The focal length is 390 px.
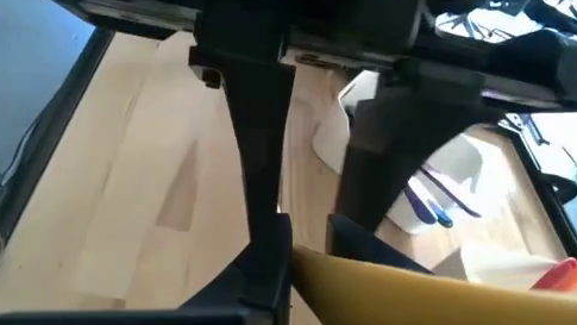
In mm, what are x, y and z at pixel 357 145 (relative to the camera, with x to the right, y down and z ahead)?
(28, -7, 158)

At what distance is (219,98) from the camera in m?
0.47

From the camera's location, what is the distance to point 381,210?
0.14 metres

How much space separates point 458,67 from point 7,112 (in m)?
1.42

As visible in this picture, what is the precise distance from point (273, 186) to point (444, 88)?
0.207ft

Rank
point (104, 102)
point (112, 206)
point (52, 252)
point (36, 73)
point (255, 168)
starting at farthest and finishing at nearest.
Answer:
1. point (36, 73)
2. point (104, 102)
3. point (112, 206)
4. point (52, 252)
5. point (255, 168)

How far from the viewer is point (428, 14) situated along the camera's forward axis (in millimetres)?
124

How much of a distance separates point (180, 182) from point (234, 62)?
0.29 meters

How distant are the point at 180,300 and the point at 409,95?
0.26 m

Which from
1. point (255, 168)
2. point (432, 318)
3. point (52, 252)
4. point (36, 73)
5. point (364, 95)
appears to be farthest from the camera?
point (36, 73)

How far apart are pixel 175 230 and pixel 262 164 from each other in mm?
252

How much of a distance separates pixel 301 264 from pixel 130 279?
0.27 m

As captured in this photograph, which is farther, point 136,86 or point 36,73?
point 36,73

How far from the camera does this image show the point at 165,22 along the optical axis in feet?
0.43

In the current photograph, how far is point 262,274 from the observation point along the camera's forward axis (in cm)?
6.9

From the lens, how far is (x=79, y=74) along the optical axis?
1.312 ft

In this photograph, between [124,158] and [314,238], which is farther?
[314,238]

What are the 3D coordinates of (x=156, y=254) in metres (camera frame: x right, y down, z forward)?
(-0.114, 0.079, 0.328)

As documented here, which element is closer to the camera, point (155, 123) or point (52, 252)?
point (52, 252)

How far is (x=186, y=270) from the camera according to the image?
0.33 metres

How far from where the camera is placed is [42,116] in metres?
0.35

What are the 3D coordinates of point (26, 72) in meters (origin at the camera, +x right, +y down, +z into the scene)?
(-0.912, -0.315, 1.302)

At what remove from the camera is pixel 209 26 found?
11.0 cm
